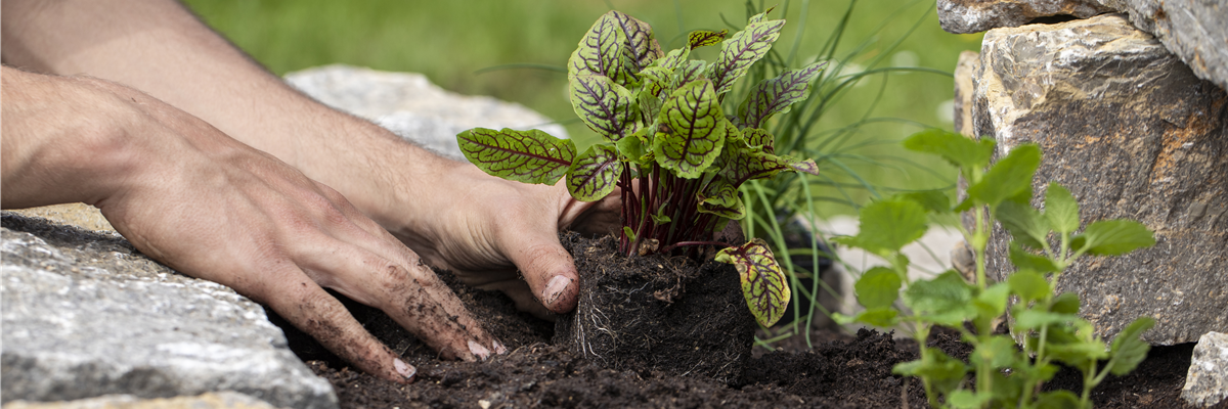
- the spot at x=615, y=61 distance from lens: 0.42 m.
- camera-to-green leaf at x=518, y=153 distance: 0.41 m.
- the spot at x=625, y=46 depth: 0.43 m.
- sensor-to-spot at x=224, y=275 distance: 0.41 m.
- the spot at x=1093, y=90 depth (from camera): 0.40 m.
